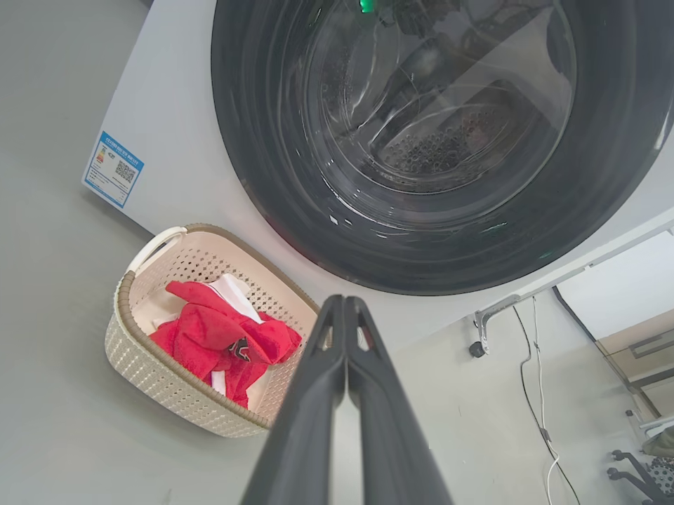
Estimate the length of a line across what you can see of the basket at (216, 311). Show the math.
Real size: about 23.6 cm
Edge pixels: (168, 408), (249, 246)
Apparent size = sqrt((249 - 168)^2 + (408 - 246)^2) = 181 px
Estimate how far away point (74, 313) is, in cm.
43.1
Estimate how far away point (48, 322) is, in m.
0.41
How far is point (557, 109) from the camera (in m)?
0.36
